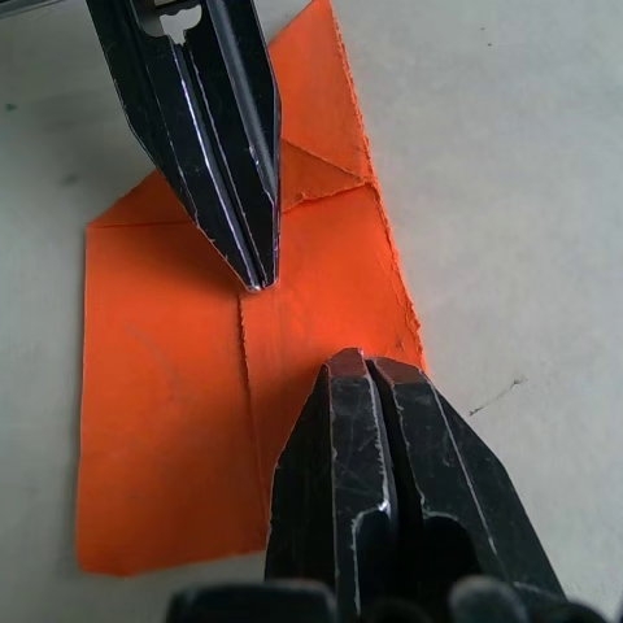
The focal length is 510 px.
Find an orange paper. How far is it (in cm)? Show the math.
Location: (200, 369)
Edges: (85, 282), (407, 294)
Span in the image = √((407 - 85)² + (294 - 282)²) = 322 px
Real span ≈ 7.4 cm
Depth = focal length × real span / span in the image = 510 × 7.4 / 322 = 11.7 cm
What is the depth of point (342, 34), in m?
0.15
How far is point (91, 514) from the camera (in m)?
0.10
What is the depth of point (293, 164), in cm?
12.7
